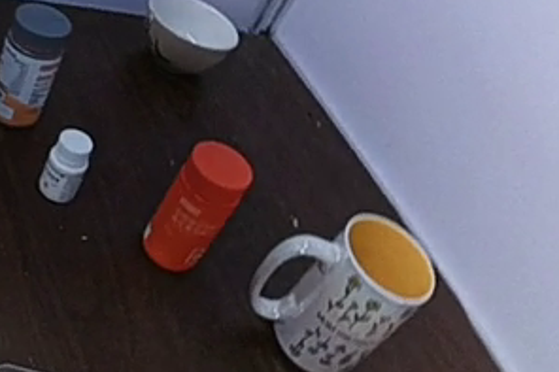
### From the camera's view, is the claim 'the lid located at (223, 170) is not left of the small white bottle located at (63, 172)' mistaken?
No.

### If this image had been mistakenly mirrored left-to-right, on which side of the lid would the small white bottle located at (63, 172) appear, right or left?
Right.

